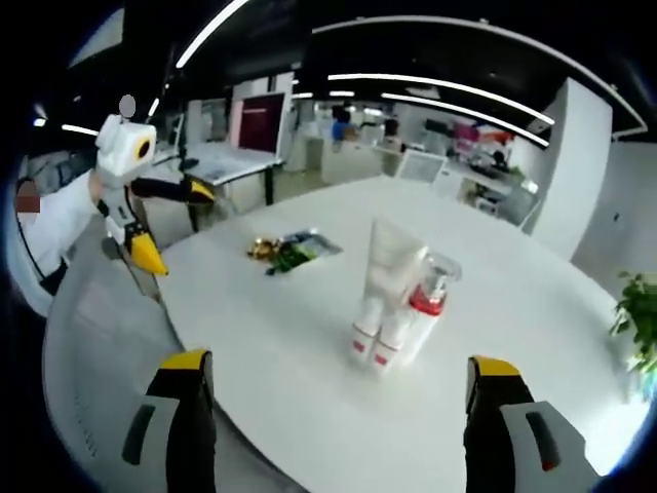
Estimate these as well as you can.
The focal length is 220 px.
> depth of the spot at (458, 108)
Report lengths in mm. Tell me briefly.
Roughly 3331 millimetres from the viewpoint.
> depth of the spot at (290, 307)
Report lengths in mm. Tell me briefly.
Roughly 343 millimetres from the viewpoint.
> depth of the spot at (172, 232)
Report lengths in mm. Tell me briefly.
Roughly 1439 millimetres from the viewpoint.
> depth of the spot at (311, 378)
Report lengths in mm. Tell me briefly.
Roughly 246 millimetres from the viewpoint.
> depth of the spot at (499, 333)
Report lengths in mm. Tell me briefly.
Roughly 320 millimetres from the viewpoint.
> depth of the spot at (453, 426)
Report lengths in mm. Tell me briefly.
Roughly 189 millimetres from the viewpoint.
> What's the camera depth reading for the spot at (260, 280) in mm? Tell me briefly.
385 millimetres or so.
